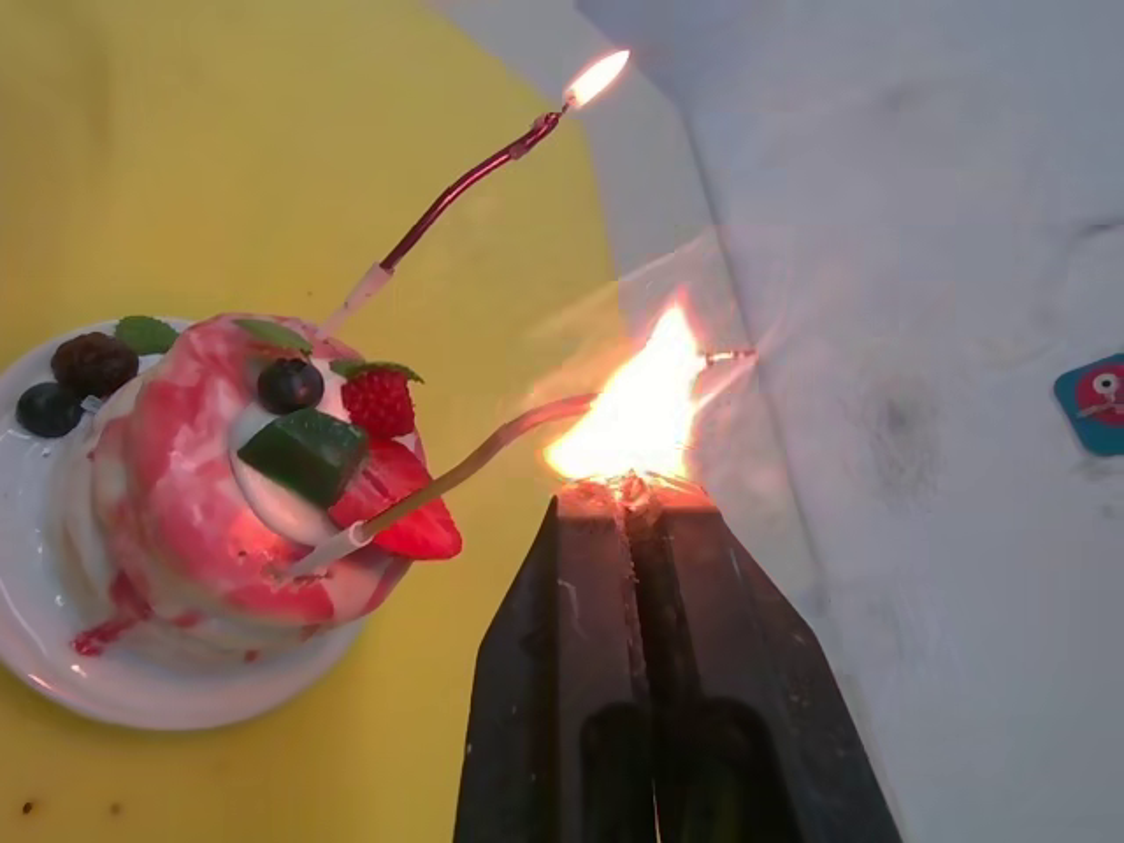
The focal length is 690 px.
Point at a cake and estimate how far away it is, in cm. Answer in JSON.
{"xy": [223, 448], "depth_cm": 15.4}
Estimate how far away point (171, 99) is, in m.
0.26
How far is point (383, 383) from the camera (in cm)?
17.5
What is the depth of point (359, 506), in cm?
16.2
